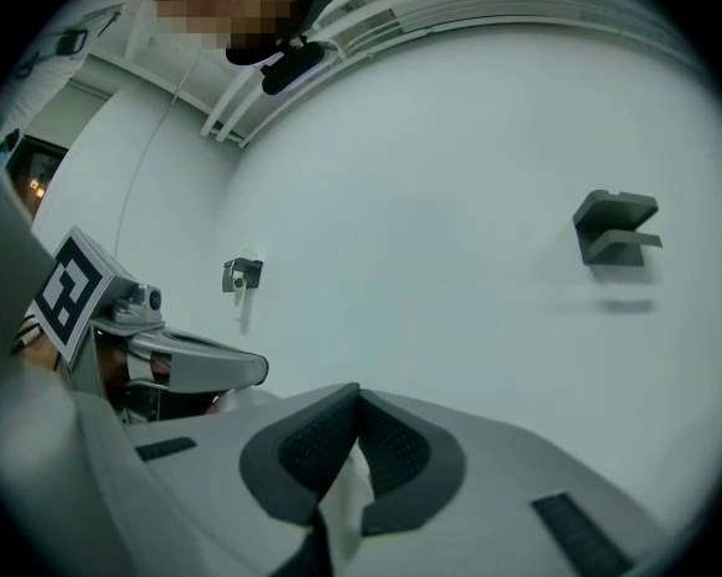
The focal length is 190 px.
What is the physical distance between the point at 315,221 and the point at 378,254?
0.924 feet

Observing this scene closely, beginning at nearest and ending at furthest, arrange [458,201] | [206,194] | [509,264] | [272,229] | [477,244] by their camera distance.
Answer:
[509,264]
[477,244]
[458,201]
[272,229]
[206,194]

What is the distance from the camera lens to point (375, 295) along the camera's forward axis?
1.363 ft

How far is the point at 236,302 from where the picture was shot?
668 mm

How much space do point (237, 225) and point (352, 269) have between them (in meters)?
0.976

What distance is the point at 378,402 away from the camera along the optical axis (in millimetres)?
85

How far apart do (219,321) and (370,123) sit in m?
1.185

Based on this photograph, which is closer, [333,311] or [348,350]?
[348,350]

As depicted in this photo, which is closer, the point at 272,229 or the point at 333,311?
the point at 333,311

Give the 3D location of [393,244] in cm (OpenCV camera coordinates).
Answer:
(7.4, -10.2, 42.1)

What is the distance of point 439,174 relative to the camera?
15.57 inches

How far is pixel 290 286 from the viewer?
578 mm

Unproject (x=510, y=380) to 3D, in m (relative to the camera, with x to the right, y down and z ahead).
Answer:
(0.255, 0.154, 0.245)

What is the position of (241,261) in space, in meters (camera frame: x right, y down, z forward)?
(-0.458, -0.104, 0.637)

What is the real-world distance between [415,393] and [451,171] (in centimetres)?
50.2

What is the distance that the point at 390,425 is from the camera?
73 mm

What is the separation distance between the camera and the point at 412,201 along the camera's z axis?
1.376 feet

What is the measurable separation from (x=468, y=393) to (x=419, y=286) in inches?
8.83

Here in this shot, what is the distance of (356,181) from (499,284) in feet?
1.580

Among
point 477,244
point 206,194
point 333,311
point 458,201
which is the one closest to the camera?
point 477,244

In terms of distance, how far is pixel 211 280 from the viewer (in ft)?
3.519

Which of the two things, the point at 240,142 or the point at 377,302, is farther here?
the point at 240,142

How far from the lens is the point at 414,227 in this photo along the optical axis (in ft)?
1.323
